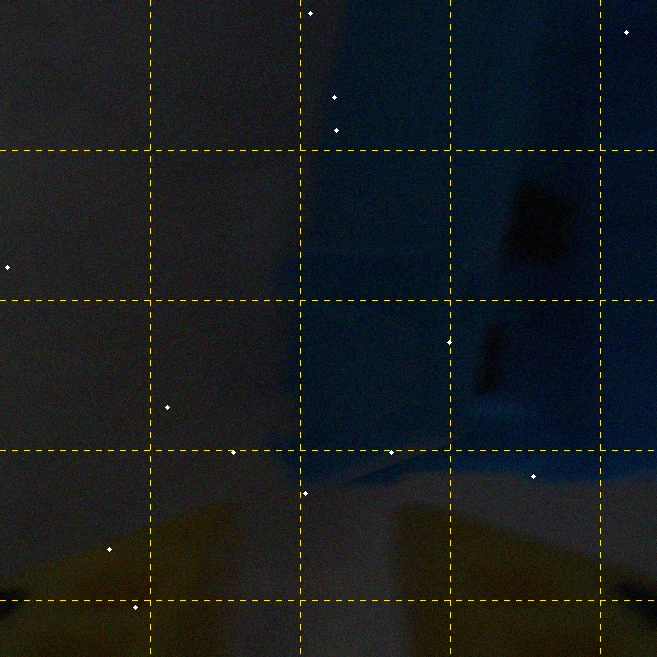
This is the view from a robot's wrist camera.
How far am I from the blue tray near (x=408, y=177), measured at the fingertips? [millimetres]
95

